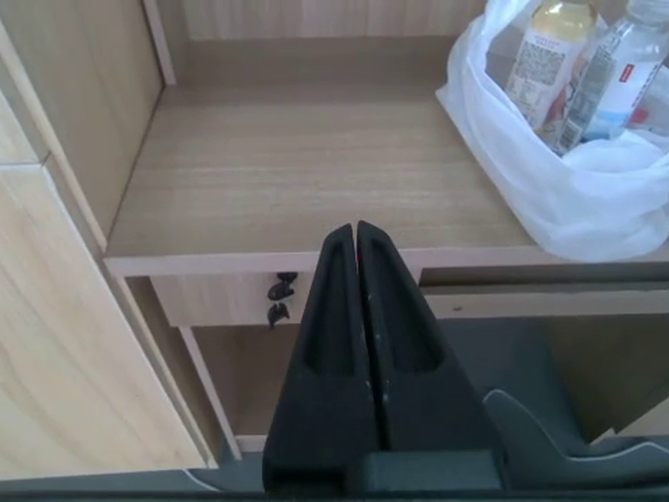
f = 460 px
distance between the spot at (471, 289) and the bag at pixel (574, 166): 195 mm.
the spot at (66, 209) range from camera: 390 mm.
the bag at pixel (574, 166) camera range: 414 mm.
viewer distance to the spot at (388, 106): 631 mm.
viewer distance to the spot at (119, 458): 807 mm.
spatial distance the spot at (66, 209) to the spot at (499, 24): 479 mm.
